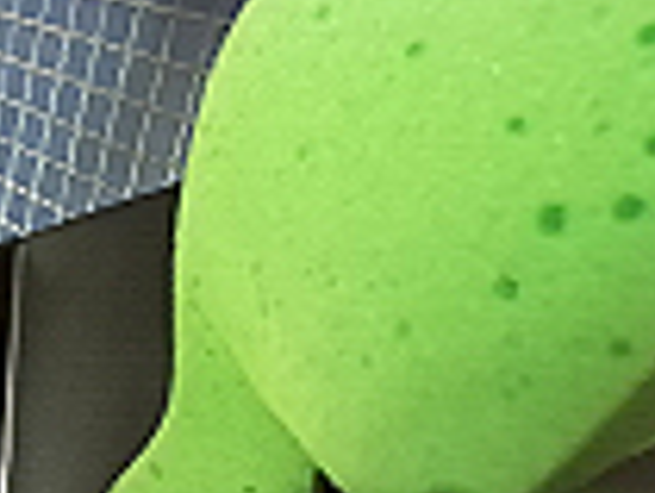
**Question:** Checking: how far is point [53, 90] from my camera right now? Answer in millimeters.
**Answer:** 628mm

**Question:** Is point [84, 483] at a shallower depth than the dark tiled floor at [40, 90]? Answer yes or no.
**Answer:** Yes

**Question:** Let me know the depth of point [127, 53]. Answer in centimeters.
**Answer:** 57.9cm

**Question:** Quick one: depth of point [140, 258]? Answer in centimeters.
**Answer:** 30.7cm

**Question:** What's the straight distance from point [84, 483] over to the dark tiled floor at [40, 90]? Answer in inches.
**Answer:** 20.3in

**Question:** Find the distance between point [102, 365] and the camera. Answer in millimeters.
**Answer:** 308mm

